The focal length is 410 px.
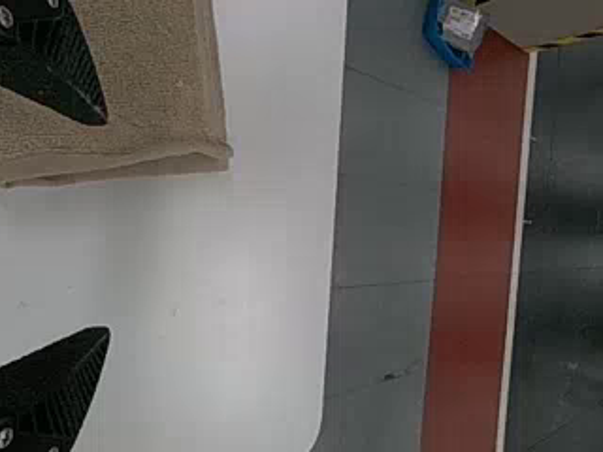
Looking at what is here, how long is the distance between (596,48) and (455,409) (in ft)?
9.616

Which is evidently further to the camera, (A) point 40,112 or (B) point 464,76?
(B) point 464,76

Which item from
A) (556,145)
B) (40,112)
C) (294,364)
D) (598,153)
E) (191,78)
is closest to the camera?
(40,112)

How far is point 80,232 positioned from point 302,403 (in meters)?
0.254

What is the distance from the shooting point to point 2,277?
22.4 centimetres

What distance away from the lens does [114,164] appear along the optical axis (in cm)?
23.5

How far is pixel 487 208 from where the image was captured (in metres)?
2.310

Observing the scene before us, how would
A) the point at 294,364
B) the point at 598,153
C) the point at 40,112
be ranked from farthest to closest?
the point at 598,153
the point at 294,364
the point at 40,112

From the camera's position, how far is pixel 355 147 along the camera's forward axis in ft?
5.213

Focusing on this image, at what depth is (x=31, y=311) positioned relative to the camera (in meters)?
0.235

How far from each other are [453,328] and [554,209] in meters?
1.395

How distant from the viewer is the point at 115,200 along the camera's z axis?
0.865ft

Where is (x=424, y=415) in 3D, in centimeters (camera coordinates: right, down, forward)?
(59.3, 92.0, 203.1)

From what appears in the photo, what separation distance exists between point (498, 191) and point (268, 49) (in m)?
2.341

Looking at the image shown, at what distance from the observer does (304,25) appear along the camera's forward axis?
359 mm

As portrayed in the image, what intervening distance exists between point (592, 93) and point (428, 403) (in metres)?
2.778

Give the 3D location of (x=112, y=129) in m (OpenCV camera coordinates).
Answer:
(-0.119, -0.061, 0.247)

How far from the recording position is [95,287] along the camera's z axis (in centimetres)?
25.8

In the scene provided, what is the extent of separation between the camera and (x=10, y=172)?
0.208 metres

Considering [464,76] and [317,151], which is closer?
[317,151]

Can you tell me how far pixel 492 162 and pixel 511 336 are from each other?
1.088 metres

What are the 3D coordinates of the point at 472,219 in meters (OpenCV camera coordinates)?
(0.884, -0.035, 2.206)

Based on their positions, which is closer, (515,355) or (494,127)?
(494,127)
